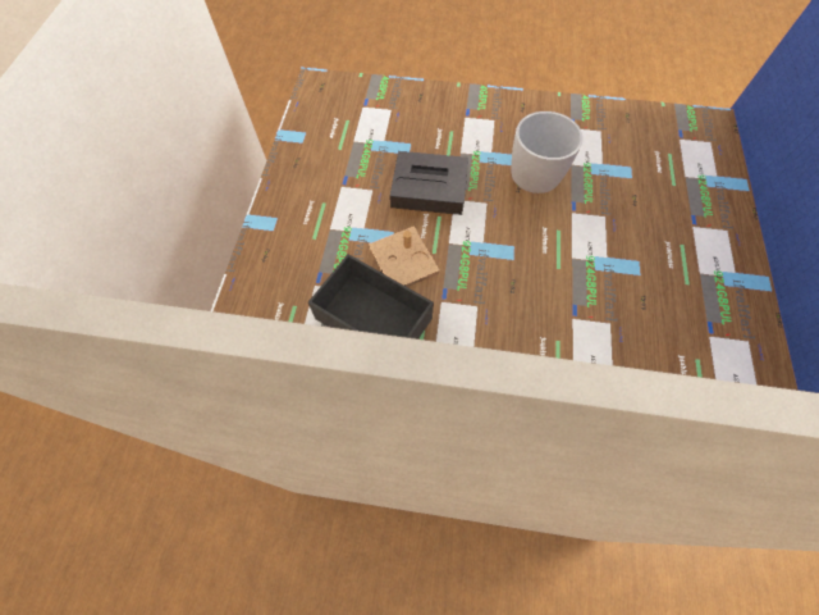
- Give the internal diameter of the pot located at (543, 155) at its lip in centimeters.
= 10.7
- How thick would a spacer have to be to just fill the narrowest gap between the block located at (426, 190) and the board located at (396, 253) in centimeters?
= 4.3
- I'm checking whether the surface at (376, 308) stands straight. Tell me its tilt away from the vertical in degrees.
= 90
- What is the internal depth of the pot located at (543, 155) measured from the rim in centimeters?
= 9.0
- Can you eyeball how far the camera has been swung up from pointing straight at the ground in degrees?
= 26
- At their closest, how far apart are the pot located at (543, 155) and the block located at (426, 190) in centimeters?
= 8.0
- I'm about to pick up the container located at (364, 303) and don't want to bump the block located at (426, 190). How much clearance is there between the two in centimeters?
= 15.4
